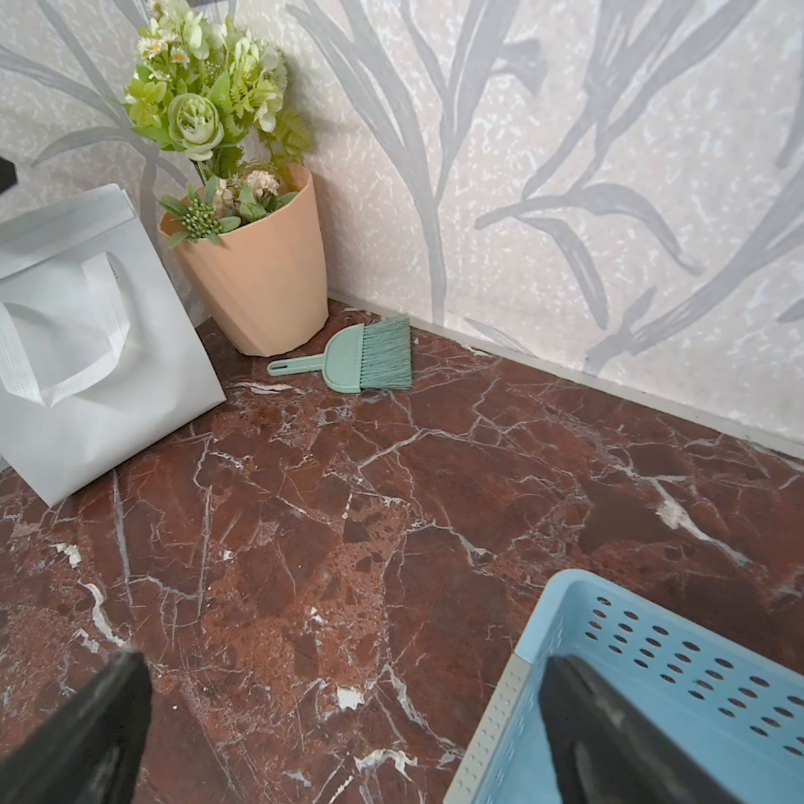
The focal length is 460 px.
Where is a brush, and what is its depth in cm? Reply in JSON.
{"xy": [364, 365], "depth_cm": 57.8}
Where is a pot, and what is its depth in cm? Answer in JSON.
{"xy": [266, 283], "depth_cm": 55.7}
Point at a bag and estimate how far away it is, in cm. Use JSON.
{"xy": [89, 416], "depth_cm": 50.7}
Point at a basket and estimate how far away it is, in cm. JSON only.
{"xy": [520, 698], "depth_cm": 25.9}
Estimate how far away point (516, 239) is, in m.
0.492
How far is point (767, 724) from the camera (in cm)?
25.6
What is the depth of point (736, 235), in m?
0.362
